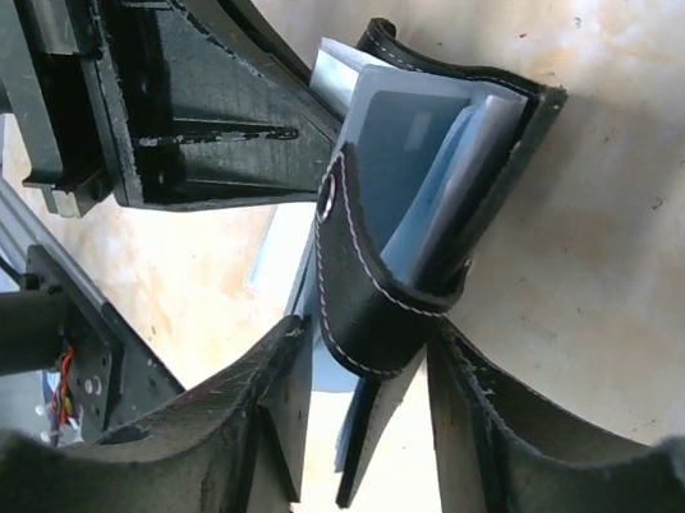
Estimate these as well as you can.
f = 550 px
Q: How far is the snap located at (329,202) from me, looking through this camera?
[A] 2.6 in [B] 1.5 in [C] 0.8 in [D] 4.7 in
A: D
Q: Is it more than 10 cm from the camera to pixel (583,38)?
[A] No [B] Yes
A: B
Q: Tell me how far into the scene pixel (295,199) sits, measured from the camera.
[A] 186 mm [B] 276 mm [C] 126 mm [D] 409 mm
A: A
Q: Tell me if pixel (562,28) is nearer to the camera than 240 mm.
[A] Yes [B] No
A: A
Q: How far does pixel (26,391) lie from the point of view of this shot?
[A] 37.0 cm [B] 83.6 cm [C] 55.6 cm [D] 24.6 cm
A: C
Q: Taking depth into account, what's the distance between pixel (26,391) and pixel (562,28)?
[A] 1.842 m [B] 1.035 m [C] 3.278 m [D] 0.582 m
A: D
